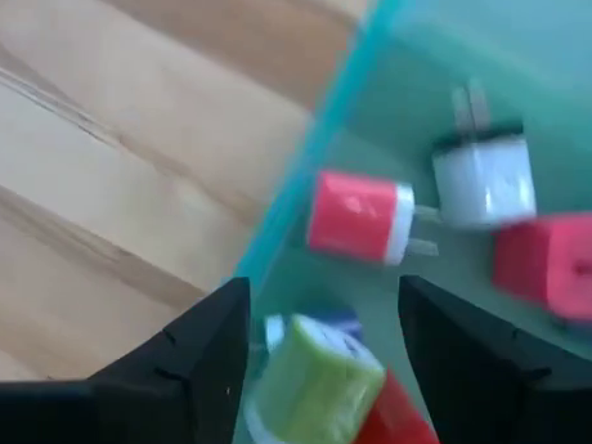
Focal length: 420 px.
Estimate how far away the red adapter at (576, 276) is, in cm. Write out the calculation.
True size ≈ 3.5 cm
Edges: (576, 214), (576, 318)
Size in pixels = 318 − 214 = 104 px
Distance = focal length × true size ÷ size in pixels = 420 × 3.5 ÷ 104 = 14.1 cm
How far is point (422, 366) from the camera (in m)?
0.092
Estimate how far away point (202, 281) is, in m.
0.178
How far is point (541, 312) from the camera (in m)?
0.174
